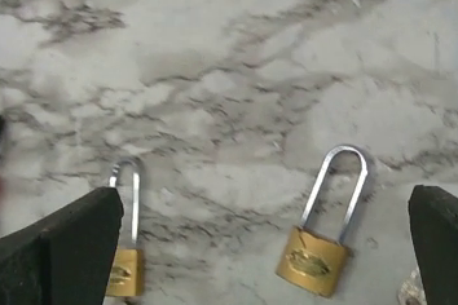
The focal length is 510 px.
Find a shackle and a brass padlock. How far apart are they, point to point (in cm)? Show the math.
Shackle: at (335, 150), depth ≈ 26.2 cm
Brass padlock: at (313, 260), depth ≈ 24.5 cm
Difference across the image ≈ 5.4 cm
Depth difference = 26.2 - 24.5 = 1.7 cm
Distance = √(difference across the image² + depth difference²) = √(5.4² + 1.7²) = 5.7 cm
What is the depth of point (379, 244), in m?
0.247
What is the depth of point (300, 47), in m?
0.281
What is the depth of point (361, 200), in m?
0.254
